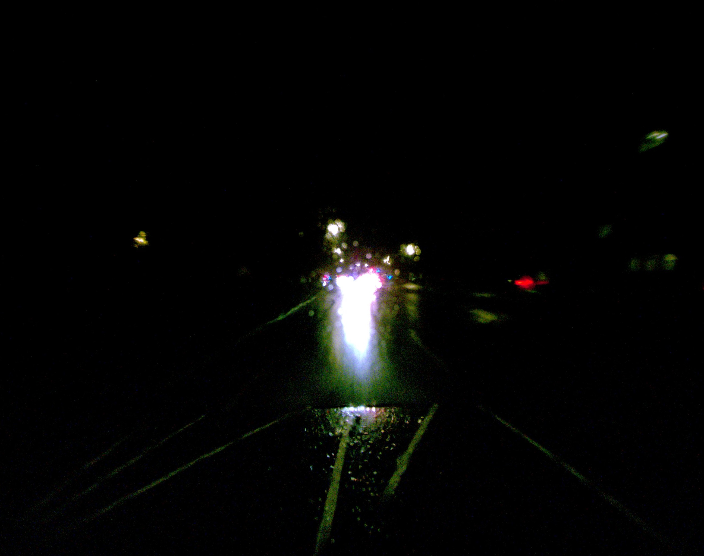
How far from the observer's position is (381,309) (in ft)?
42.6

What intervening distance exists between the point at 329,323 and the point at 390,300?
30.1 ft

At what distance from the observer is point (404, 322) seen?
907cm

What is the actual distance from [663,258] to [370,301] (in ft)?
91.8

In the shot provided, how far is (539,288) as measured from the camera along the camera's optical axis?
52.6ft

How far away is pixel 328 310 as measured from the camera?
533 inches

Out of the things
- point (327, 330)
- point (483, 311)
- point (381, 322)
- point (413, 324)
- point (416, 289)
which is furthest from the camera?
point (416, 289)

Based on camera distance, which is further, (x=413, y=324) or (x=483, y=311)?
(x=483, y=311)

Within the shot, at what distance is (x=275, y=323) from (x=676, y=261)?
33.4 m

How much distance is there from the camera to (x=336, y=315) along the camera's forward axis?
37.6 feet

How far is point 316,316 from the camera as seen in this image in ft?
36.7

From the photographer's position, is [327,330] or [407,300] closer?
[327,330]

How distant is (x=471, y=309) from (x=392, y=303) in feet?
16.7

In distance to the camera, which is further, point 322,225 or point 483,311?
point 322,225

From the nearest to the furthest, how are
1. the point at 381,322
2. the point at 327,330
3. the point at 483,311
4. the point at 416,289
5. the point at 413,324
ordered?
the point at 327,330 → the point at 413,324 → the point at 381,322 → the point at 483,311 → the point at 416,289

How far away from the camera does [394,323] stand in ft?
29.4

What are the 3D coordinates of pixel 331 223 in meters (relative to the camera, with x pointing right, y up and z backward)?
(-1.73, 4.53, -19.58)

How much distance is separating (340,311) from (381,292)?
47.9 feet

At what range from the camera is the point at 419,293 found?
841 inches

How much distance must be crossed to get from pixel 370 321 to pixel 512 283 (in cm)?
1419

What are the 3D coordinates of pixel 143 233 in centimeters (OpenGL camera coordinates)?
(-1380, 310, -1623)

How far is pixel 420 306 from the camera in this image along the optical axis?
1347cm

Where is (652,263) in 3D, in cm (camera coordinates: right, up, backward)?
(2801, 162, -2316)
